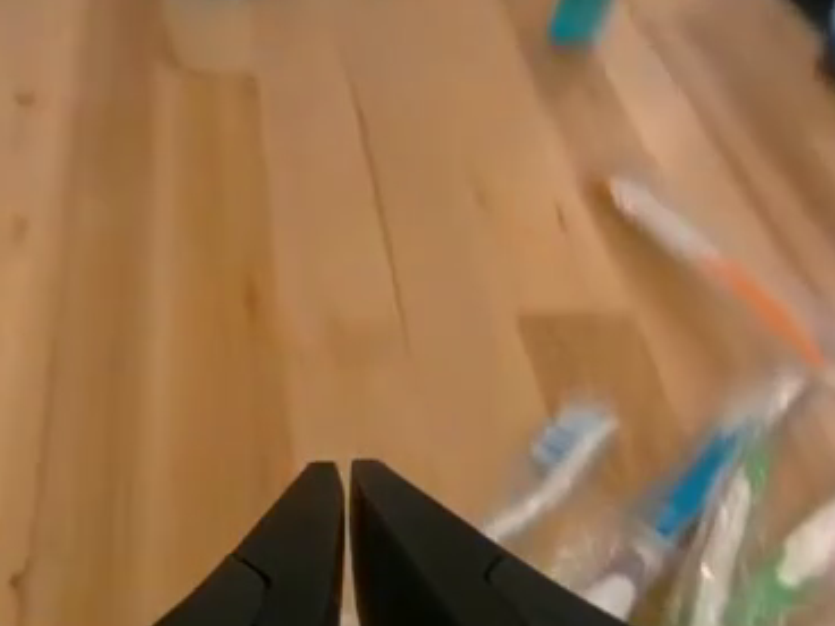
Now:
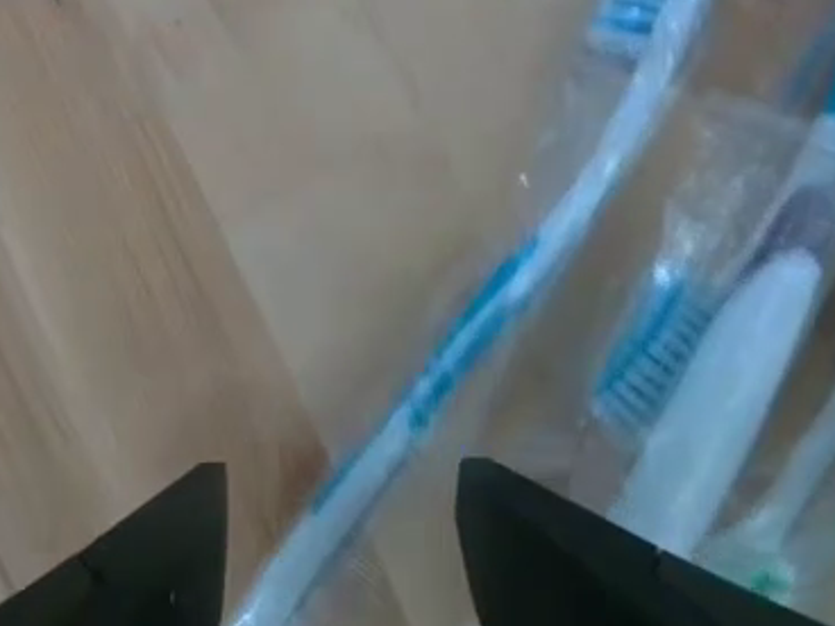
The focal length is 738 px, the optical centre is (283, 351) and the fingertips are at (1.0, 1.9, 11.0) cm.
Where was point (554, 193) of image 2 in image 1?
[501, 508]
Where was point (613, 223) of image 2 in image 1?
[529, 538]
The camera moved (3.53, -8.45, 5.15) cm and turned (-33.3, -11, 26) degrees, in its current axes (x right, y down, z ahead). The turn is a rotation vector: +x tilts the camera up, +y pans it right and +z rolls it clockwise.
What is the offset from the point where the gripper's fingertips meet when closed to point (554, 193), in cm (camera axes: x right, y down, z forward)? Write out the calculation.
Match in image 1: (501, 508)
Lens distortion: small
Without the rotation = (501, 508) rotated by (33.3, 11, -26) degrees = (643, -105)
Parallax in y = -105 - 193 = -298 px
Pixels from centre = -105 - 351 = -456 px
Depth = (focal length * move down - pixels from centre * move ahead) / parallax = (738 * (-8.45) - (-456) * 5.15) / (-298) = (-6236.1 - (-2348.4)) / (-298) = -3887.7 / (-298) = 13.0 cm
Right of the camera = (x - centre x) * depth / focal length = (554 - 283) * 13.0 / 738 = 4.8 cm
Down from the camera = (y - centre y) * depth / focal length = (193 - 351) * 13.0 / 738 = -2.8 cm
Offset = (right, down, depth) - fingertips = (4.8, -2.8, 13.0) - (1.0, 1.9, 11.0) = (3.8, -4.7, 2.0) cm
Would closing now pinch that exact spot? no
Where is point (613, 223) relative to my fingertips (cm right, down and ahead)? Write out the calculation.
Match in image 1: (529, 538)
Lens distortion: small
Without the rotation = (529, 538) rotated by (33.3, 11, -26) degrees = (686, -86)
Parallax in y = -86 - 223 = -309 px
Pixels from centre = -86 - 351 = -437 px
Depth = (focal length * move down - pixels from centre * move ahead) / parallax = (738 * (-8.45) - (-437) * 5.15) / (-309) = (-6236.1 - (-2250.55)) / (-309) = -3985.55 / (-309) = 12.9 cm
Right of the camera = (x - centre x) * depth / focal length = (613 - 283) * 12.9 / 738 = 5.8 cm
Down from the camera = (y - centre y) * depth / focal length = (223 - 351) * 12.9 / 738 = -2.2 cm
Offset = (right, down, depth) - fingertips = (5.8, -2.2, 12.9) - (1.0, 1.9, 11.0) = (4.8, -4.1, 1.9) cm
Would closing now pinch that exact spot? no
